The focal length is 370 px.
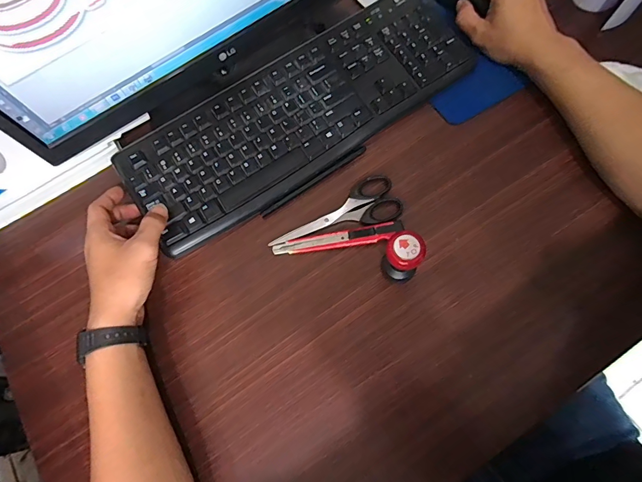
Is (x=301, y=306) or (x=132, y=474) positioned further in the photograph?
(x=301, y=306)

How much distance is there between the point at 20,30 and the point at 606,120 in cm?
54.8

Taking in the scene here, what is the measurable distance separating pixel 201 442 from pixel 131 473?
0.238 feet

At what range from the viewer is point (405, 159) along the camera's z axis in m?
0.44

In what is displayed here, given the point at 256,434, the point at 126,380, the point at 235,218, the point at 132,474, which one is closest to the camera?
the point at 132,474

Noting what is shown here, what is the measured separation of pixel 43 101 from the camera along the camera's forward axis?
34.0cm

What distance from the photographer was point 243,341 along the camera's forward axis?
391 mm

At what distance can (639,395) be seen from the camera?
3.375 feet

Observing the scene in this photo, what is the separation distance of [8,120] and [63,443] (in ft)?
1.05

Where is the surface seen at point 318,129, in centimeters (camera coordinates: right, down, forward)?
(-0.4, -13.2, 43.6)

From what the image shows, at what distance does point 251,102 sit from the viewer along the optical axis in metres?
0.45

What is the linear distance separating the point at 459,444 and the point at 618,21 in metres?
0.55

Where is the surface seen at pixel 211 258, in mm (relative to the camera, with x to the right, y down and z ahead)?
(-125, 20, 421)

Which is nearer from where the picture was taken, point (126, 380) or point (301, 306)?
point (126, 380)

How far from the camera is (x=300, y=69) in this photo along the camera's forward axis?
1.496 feet

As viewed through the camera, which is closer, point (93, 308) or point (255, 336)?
point (93, 308)

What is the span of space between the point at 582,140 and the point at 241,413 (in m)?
0.47

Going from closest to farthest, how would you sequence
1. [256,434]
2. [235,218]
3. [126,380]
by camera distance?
[126,380] < [256,434] < [235,218]

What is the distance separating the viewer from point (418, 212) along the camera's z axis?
16.65 inches

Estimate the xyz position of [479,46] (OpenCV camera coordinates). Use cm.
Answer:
(19.9, -24.4, 46.1)

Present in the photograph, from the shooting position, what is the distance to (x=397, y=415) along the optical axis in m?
0.36

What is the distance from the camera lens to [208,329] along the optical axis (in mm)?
398

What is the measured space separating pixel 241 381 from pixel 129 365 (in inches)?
4.22
